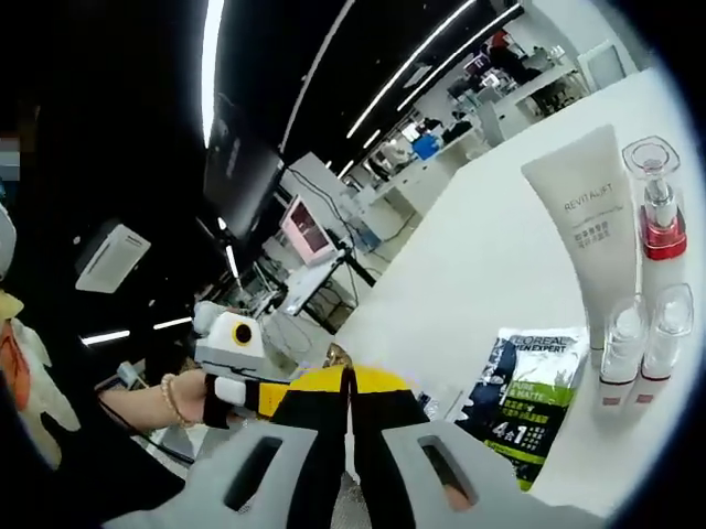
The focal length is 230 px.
How much distance separates the camera from the point at x=247, y=164? Measure in mm. Tell me briefly.
639 millimeters from the camera.
Of the point at x=514, y=371 and the point at x=510, y=407, which is a longer way from the camera? Answer in a sentence.
The more distant is the point at x=514, y=371.
How far from the camera would you say the point at x=209, y=317 is? Measure in mm. Tell me briefly.
Estimated at 236 millimeters.
Give me the depth of the point at x=457, y=330. Measure in mm. Tell me briefly.
Depth: 304 millimeters.
